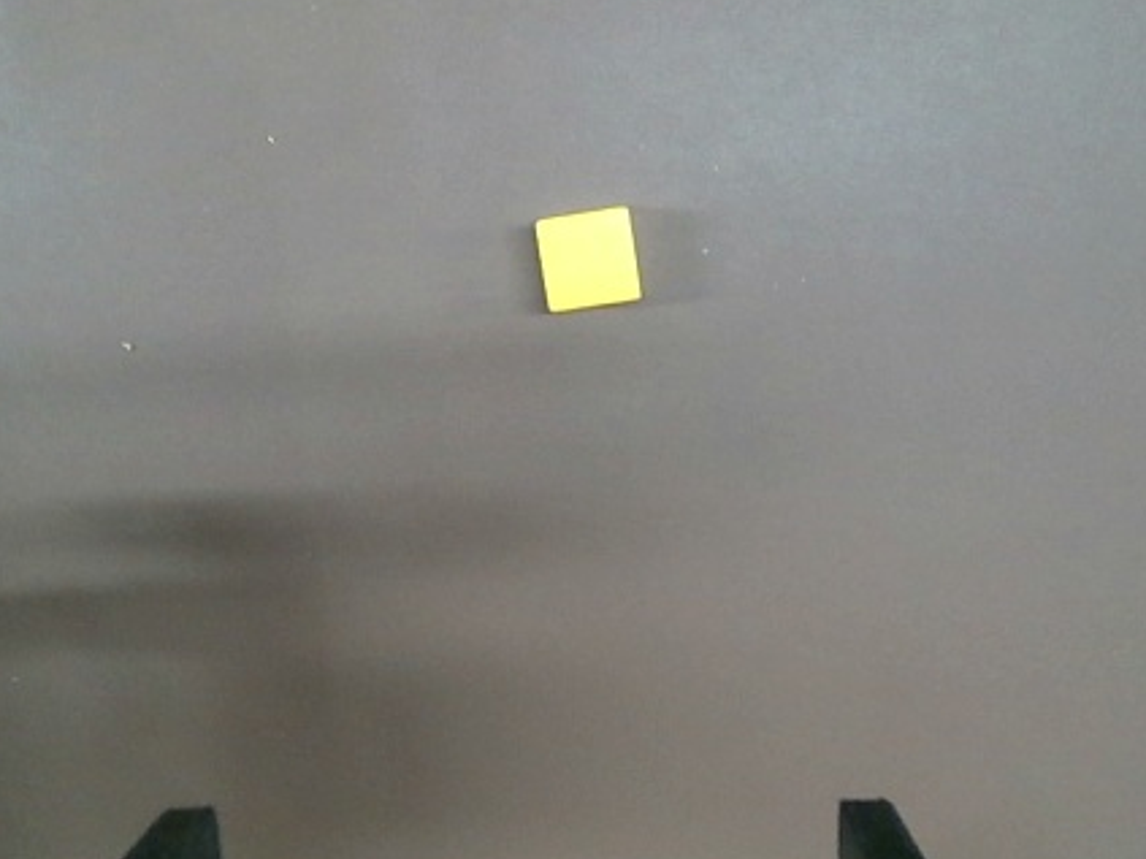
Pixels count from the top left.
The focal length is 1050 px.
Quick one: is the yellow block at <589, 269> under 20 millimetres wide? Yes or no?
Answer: No
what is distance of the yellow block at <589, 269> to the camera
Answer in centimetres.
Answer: Around 56.2 centimetres
